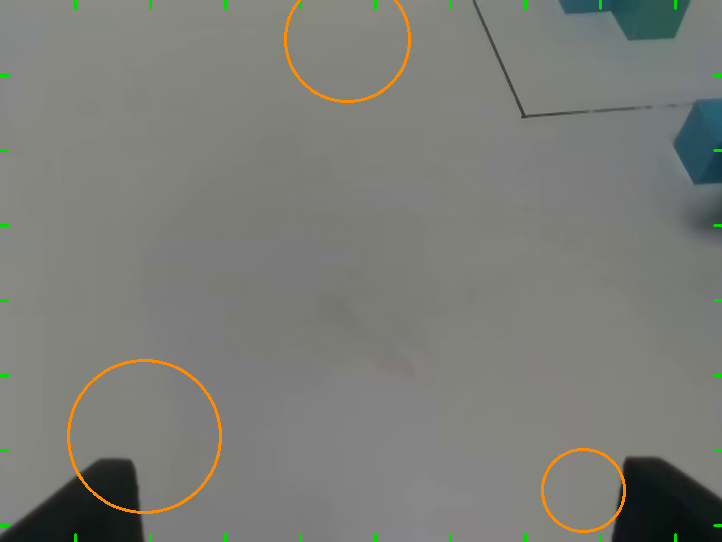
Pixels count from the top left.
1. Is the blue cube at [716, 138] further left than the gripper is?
no
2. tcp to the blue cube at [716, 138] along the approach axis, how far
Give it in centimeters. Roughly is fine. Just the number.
38
